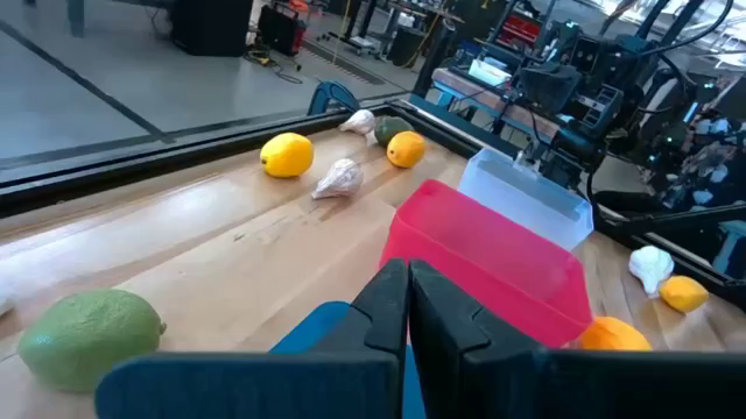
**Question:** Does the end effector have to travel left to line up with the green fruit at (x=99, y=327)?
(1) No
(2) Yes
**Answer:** 2

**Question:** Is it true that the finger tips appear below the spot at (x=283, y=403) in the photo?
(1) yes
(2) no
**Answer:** 2

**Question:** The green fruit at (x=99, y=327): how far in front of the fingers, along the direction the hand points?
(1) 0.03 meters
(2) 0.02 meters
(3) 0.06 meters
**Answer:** 3

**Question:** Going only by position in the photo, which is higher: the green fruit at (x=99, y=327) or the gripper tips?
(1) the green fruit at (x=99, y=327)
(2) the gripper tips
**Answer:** 2

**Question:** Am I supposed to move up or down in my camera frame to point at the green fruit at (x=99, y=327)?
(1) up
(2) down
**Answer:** 2

